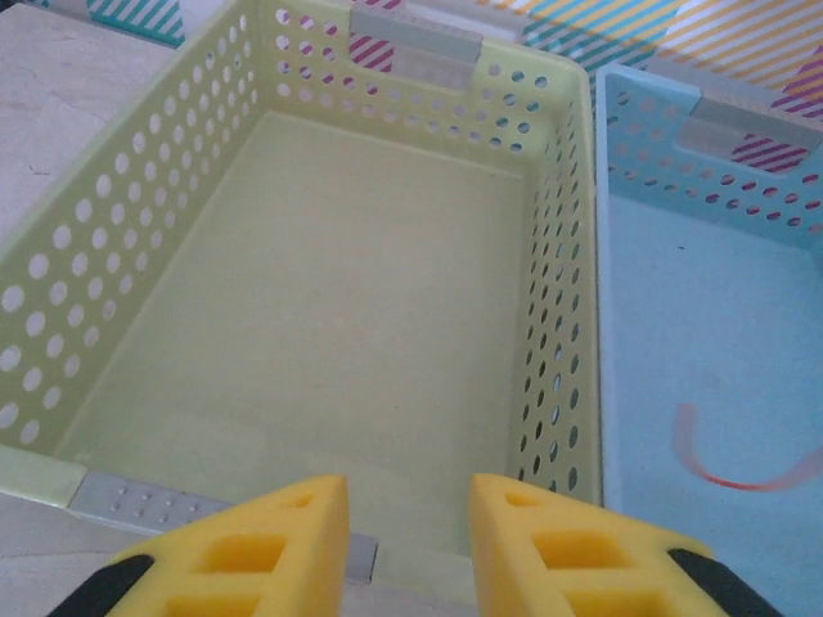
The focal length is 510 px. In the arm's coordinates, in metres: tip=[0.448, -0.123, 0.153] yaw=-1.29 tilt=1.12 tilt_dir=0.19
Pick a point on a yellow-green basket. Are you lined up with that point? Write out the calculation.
Yellow-green basket: pixel (154, 503)
Spot straight below the gripper: (373, 555)
Gap right in the picture ≈ -0.057 m
Gap up in the picture ≈ 0.010 m
Picture right, in the arm's axes = (cos(yaw), sin(yaw)) = (cos(-1.29), sin(-1.29)) = (0.277, -0.961)
Picture up, in the arm's axes = (-sin(yaw), cos(yaw)) = (0.961, 0.277)
Move = gap right * picture right + gap up * picture up = -0.057 * (0.277, -0.961) + 0.010 * (0.961, 0.277) = (-0.006, 0.058) m
Goal = tip + move = (0.448, -0.123) + (-0.006, 0.058) = (0.442, -0.065) m
Length of the move = sqrt((-0.006)^2 + 0.058^2) = 0.058 m
Lined up (within 0.02 m)? 0.058 >= 0.02, so no
